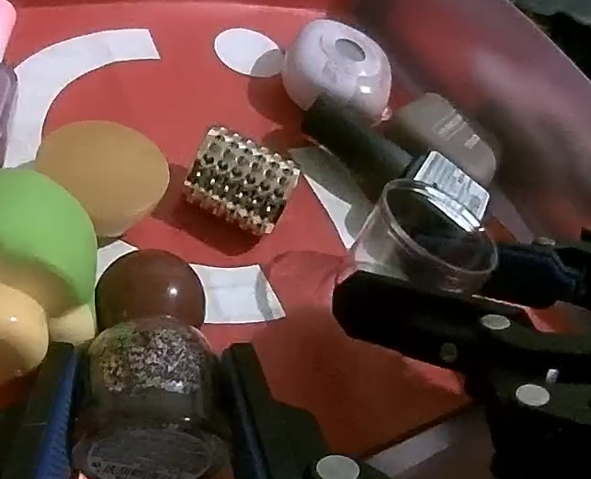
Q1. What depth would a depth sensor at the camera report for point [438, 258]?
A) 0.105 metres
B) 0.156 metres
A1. B)

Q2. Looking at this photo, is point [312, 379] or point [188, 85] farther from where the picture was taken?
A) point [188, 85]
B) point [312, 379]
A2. A)

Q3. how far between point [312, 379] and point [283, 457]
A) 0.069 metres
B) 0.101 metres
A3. A)

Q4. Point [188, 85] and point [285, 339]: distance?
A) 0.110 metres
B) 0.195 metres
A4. A)

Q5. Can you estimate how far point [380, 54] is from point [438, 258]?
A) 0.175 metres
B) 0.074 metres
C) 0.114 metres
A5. C)

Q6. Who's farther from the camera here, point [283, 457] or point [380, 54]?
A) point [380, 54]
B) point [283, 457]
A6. A)

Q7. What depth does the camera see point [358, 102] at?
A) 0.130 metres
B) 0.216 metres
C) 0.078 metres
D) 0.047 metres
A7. B)

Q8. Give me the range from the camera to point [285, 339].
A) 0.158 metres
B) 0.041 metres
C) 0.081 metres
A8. A)

